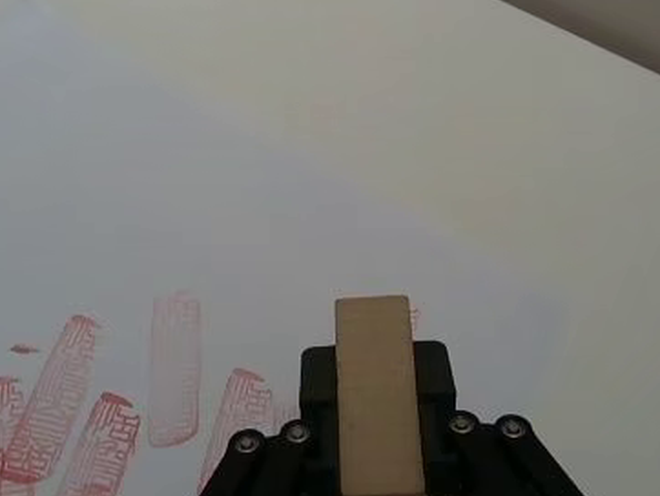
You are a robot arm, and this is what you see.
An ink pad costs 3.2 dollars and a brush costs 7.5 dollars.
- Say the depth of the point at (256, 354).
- approximately 17.9 centimeters
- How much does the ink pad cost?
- 3.2 dollars
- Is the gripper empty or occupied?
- Occupied
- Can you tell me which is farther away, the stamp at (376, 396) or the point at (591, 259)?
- the point at (591, 259)
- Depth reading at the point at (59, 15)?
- approximately 21.5 centimeters
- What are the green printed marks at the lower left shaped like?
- The printed marks are red, not green, and they are mostly long rounded rectangles.
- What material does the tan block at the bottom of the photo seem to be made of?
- Wood
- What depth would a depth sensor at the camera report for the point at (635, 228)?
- approximately 20.1 centimeters
